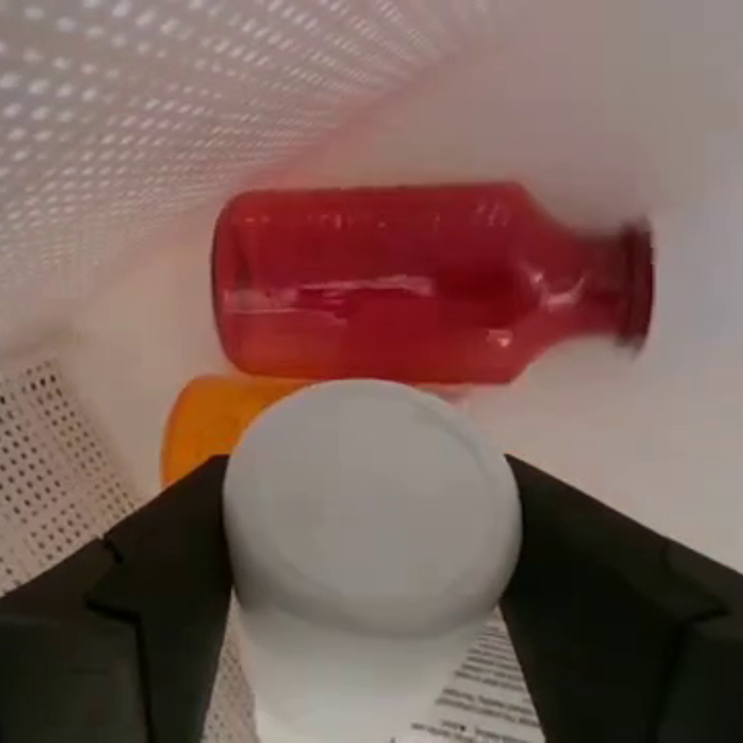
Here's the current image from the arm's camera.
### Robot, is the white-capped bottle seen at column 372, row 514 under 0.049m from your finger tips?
Yes.

